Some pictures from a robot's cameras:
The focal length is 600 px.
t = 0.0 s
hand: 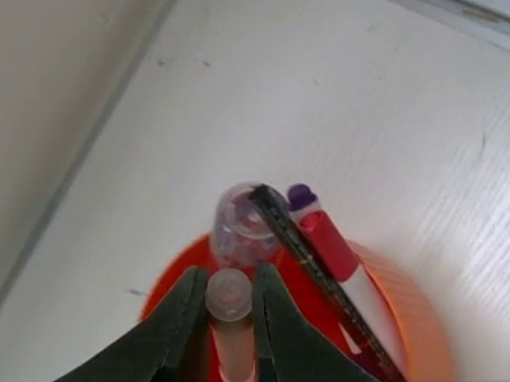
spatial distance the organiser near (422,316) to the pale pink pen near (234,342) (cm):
17.1
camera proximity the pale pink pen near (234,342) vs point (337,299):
pale pink pen near (234,342)
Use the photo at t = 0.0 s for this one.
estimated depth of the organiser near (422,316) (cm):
28.4
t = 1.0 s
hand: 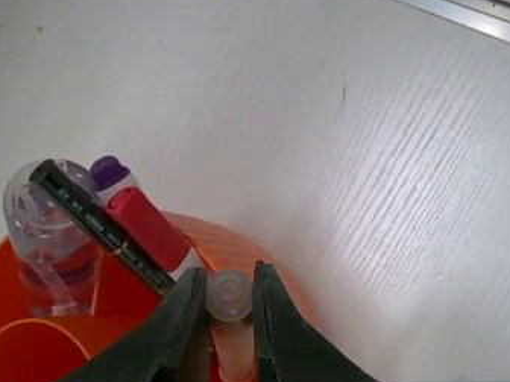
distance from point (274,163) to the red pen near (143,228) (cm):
12.6
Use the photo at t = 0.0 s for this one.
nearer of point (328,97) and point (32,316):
point (328,97)
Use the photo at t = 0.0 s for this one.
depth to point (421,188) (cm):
34.6
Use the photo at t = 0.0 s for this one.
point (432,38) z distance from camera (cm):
36.2
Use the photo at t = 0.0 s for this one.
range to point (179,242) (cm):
42.8
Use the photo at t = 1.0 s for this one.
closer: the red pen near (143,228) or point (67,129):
red pen near (143,228)
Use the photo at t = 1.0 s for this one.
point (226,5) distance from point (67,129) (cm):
12.3
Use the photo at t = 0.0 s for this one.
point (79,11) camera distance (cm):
45.4
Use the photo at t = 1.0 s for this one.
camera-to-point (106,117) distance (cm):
35.4
